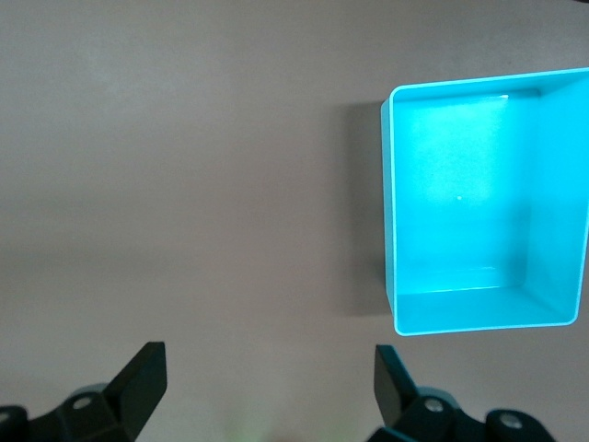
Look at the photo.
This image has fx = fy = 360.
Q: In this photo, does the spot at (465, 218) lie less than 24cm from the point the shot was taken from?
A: no
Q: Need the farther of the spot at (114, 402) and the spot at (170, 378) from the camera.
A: The spot at (170, 378) is the more distant one.
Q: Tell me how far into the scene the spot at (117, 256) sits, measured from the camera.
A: Somewhere near 57.2cm.
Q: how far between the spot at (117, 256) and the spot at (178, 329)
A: I'd say 15.7cm.
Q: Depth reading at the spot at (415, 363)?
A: Depth: 60.8cm.
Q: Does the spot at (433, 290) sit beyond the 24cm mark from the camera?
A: yes
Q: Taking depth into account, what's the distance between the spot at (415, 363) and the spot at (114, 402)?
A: Close to 59.0cm.
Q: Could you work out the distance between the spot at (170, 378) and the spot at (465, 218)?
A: Close to 56.7cm.
